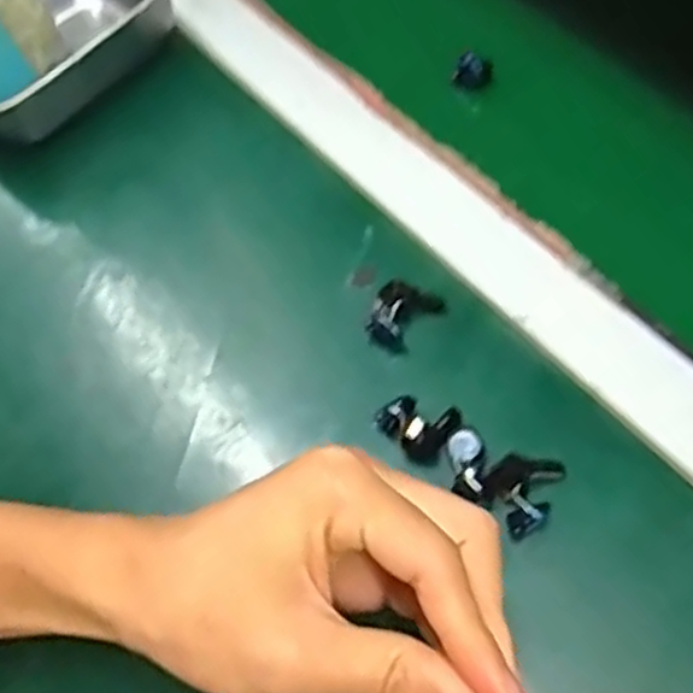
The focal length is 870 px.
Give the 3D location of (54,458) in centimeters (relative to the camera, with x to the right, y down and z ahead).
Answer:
(-12.9, 4.9, 39.2)

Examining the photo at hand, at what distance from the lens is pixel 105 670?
0.36 m

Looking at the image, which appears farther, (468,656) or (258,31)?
(258,31)

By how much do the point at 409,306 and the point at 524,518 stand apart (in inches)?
4.31

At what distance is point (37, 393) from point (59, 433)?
2.5cm

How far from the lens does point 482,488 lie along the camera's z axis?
35.0 cm

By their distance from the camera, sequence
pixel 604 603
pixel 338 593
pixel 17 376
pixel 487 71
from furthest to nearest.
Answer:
pixel 487 71 → pixel 17 376 → pixel 604 603 → pixel 338 593

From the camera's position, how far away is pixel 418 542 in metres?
0.26

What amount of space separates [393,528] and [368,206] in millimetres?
214

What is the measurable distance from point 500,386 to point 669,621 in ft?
0.37

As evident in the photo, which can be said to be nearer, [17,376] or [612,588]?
[612,588]

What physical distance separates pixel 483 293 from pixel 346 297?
64 millimetres

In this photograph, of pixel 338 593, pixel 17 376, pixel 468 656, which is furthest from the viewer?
pixel 17 376

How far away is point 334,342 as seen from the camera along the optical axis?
1.312 feet

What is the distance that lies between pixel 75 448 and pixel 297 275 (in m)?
0.13

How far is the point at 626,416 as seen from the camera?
1.220 feet

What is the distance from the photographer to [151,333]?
16.45 inches

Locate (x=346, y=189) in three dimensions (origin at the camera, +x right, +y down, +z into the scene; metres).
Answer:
(0.000, -0.079, 0.437)

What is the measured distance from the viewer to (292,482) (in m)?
0.27

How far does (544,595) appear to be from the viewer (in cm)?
34.3

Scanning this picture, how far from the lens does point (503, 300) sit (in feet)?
1.31

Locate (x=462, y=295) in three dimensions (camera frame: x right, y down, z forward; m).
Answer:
(0.054, -0.024, 0.403)

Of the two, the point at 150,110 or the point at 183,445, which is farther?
the point at 150,110
